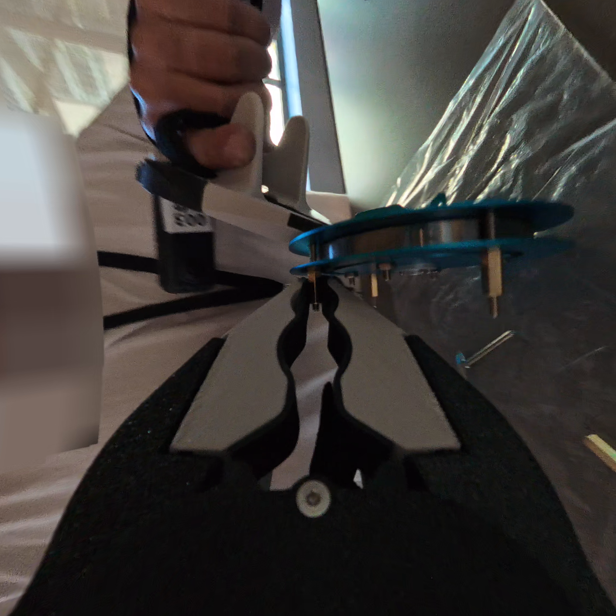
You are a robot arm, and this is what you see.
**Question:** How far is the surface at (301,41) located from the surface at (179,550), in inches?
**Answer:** Straight line: 131.8 inches.

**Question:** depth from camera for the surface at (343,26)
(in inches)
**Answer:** Depth: 14.7 inches.

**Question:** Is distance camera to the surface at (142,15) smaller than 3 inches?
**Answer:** no

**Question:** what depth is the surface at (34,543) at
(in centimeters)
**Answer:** It's about 21.6 centimeters away.

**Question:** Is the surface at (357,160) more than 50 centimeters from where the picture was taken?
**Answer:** no

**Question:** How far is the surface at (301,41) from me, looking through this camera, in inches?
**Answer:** Roughly 98.6 inches from the viewpoint.

